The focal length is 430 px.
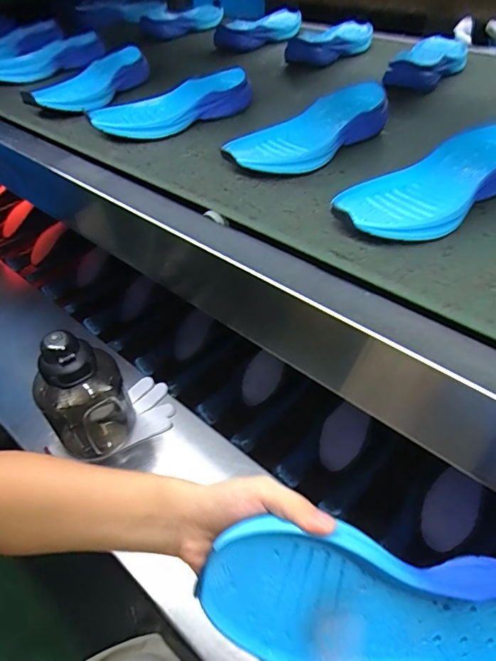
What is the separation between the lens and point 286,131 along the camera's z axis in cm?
56.3

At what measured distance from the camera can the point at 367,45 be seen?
893 mm

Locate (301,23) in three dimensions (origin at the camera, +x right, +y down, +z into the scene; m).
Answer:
(0.126, -0.722, 1.009)

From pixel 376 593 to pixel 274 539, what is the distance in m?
0.081

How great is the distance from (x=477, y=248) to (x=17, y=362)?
2.981ft

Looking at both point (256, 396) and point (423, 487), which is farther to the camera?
point (256, 396)

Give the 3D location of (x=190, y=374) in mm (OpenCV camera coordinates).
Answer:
(-123, 94, 906)

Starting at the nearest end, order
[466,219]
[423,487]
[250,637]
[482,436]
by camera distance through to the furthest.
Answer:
[250,637]
[466,219]
[482,436]
[423,487]

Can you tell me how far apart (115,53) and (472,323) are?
762 mm

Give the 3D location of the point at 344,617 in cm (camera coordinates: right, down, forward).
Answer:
(6.4, 19.0, 28.4)

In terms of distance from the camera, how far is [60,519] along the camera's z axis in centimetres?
30.5

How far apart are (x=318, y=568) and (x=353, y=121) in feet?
1.627

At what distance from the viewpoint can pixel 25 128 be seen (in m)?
0.628

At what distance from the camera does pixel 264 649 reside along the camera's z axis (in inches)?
10.86

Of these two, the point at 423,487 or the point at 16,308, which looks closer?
the point at 423,487

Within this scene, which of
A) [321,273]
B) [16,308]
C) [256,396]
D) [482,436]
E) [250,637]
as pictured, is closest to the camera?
[250,637]

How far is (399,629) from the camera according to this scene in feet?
0.949

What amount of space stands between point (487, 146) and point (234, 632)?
53.9 cm

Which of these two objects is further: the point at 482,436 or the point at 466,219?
the point at 482,436

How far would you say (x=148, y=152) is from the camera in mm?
578

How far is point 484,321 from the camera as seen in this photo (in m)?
0.336

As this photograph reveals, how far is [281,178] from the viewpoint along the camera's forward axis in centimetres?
51.3

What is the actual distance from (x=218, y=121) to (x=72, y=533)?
57.1 cm
